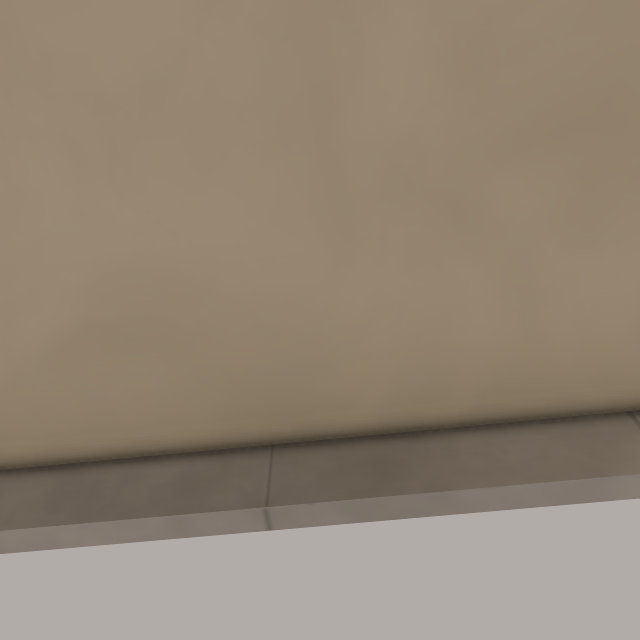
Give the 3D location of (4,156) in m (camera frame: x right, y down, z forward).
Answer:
(-0.434, -0.225, 0.809)

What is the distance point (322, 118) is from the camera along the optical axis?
2.588 feet

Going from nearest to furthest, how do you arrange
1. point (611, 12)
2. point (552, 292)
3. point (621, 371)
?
point (611, 12) → point (552, 292) → point (621, 371)

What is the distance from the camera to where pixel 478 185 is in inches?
32.75

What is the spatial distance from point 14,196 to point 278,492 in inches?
23.17

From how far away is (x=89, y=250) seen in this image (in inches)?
34.33

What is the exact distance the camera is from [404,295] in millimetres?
909

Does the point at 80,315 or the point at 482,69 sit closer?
the point at 482,69

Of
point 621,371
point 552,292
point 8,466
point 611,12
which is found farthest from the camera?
point 8,466

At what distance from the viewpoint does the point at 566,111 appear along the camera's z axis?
0.787 metres

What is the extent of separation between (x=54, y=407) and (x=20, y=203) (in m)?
0.355

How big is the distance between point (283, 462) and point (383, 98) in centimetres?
59.5

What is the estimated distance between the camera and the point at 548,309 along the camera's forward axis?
92.2 centimetres

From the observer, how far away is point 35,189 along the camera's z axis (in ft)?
2.723

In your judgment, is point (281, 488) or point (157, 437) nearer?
point (281, 488)

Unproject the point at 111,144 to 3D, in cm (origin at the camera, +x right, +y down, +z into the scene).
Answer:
(-28.5, -24.0, 80.2)

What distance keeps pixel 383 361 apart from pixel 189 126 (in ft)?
1.524

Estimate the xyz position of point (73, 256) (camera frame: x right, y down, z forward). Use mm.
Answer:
(-367, -95, 876)

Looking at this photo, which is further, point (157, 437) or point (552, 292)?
point (157, 437)

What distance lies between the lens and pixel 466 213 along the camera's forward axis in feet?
2.790

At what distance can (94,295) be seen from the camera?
35.65 inches

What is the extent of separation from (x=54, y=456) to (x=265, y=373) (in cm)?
42.1

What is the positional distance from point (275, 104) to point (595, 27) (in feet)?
1.367
